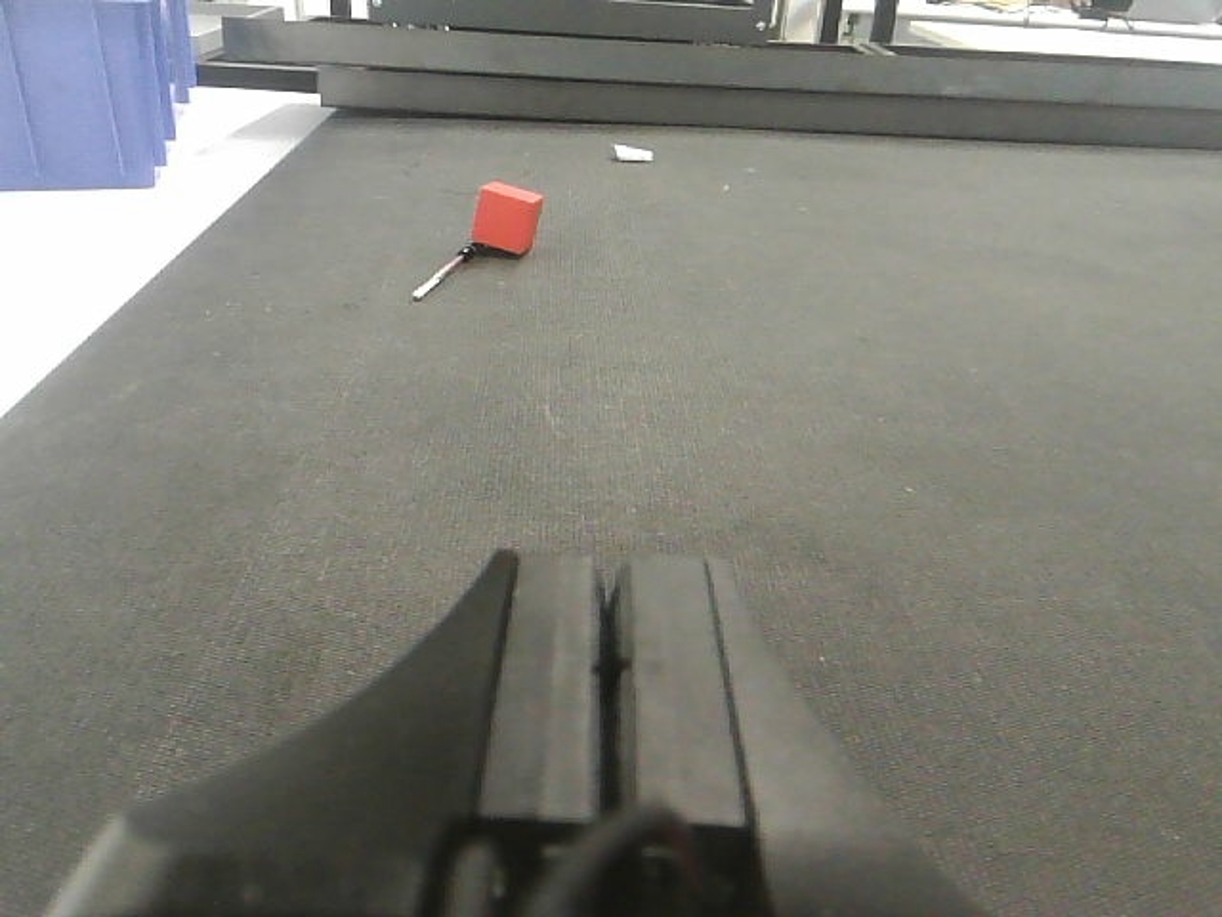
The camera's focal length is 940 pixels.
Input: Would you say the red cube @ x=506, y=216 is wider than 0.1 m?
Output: no
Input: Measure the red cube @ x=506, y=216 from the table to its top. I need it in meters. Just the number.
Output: 0.043
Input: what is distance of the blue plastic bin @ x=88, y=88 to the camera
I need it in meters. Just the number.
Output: 0.742
